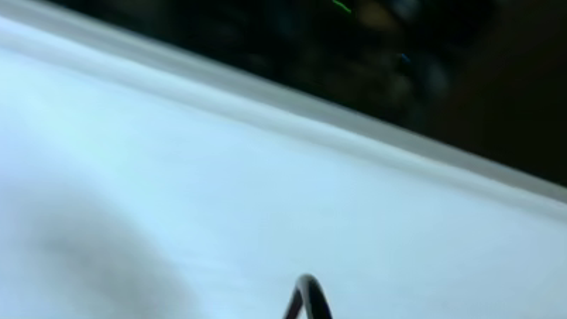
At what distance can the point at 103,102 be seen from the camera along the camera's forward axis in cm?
40.9

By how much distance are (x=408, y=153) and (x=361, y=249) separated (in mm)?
147

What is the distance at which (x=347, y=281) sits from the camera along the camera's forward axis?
0.612 metres

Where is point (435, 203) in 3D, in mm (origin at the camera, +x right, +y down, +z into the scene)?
(187, 54, 544)

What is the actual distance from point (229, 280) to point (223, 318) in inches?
3.27

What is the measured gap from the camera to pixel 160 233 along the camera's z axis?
508mm

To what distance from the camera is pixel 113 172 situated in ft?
1.485

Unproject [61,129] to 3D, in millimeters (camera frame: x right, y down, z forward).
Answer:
(-188, -25, 418)

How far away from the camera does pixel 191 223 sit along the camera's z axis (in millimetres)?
506

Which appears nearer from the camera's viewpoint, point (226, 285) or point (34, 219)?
point (34, 219)

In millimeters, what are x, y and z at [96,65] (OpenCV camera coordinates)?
(-150, -75, 398)

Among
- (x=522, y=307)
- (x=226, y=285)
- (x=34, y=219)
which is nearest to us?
(x=34, y=219)

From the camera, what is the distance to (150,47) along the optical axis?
0.428 meters

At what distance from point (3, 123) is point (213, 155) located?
0.172m

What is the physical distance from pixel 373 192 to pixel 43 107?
329 millimetres

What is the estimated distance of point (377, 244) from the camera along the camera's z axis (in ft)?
1.885

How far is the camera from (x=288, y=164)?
47.6 cm

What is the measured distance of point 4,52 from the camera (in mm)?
377

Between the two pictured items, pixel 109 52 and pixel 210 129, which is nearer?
pixel 109 52

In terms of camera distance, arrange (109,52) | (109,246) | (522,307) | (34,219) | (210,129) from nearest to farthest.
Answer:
(109,52), (210,129), (34,219), (109,246), (522,307)

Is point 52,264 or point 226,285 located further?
point 226,285

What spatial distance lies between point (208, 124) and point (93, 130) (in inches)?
3.81

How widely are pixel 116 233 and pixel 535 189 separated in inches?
20.36
